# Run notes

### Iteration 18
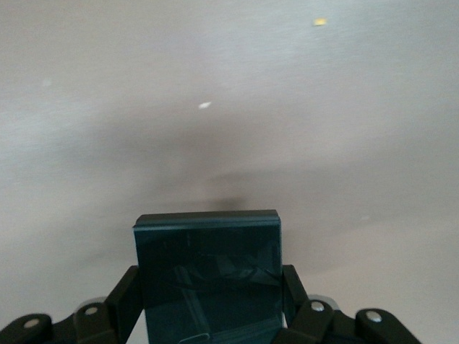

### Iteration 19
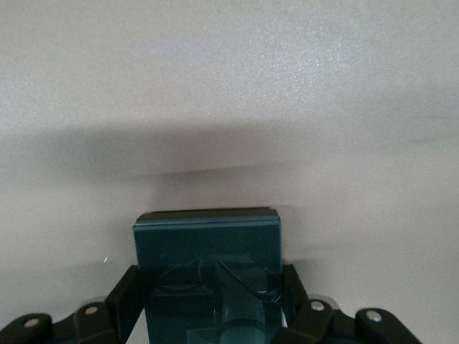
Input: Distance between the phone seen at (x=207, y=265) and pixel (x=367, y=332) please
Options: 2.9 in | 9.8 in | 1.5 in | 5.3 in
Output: 2.9 in
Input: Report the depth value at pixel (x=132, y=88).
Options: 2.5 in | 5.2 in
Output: 5.2 in
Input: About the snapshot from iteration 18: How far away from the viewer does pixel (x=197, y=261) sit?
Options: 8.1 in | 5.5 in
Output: 5.5 in
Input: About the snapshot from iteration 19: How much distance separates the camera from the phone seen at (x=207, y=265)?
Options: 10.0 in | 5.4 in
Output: 5.4 in
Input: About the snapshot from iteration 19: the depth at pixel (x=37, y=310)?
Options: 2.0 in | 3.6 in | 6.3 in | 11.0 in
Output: 6.3 in
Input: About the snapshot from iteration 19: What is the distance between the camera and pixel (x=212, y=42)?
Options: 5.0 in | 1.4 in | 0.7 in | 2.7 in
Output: 5.0 in
